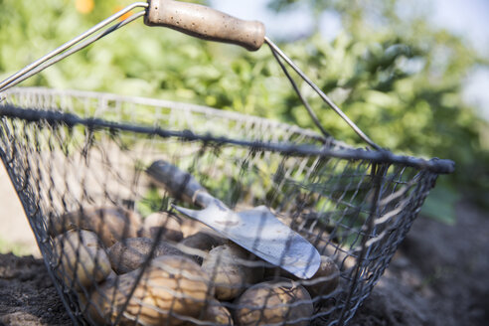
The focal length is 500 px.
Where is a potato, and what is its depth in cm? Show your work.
Position in the image: (99, 223)
Edge pixels: (50, 222), (140, 224)
Apparent size = √((140 − 50)² + (224 − 222)²) = 90 px
True size ≈ 8.5 cm
Depth = focal length × true size / apparent size = 500 × 8.5 / 90 = 47.2 cm
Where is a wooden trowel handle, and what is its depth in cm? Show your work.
Position in the image: (179, 183)
Edge pixels: (151, 165), (209, 202)
Apparent size = √((209 − 151)² + (202 − 165)²) = 69 px
True size ≈ 8.1 cm
Depth = focal length × true size / apparent size = 500 × 8.1 / 69 = 58.7 cm
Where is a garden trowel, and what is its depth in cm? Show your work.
Position in the image: (242, 224)
Edge pixels: (148, 168), (317, 269)
Apparent size = √((317 − 148)² + (269 − 168)²) = 197 px
True size ≈ 19.1 cm
Depth = focal length × true size / apparent size = 500 × 19.1 / 197 = 48.5 cm
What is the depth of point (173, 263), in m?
0.386
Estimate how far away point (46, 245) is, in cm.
42.4
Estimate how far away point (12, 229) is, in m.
0.671
